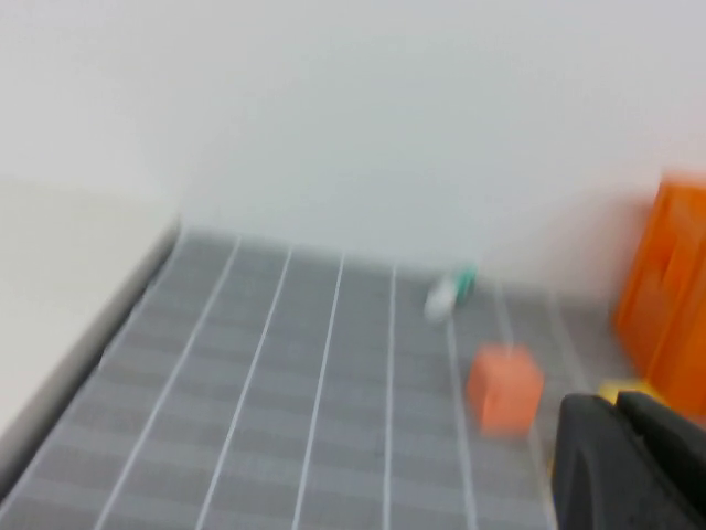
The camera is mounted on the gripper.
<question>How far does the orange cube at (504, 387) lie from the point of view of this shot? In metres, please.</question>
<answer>0.432 metres</answer>
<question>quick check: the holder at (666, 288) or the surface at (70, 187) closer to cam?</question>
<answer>The holder at (666, 288)</answer>
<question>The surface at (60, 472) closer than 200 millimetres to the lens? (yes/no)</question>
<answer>No</answer>
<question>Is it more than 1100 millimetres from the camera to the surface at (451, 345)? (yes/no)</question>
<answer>No</answer>
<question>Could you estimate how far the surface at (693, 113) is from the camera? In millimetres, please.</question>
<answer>546 millimetres</answer>
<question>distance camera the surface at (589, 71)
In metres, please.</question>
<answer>0.536 metres</answer>
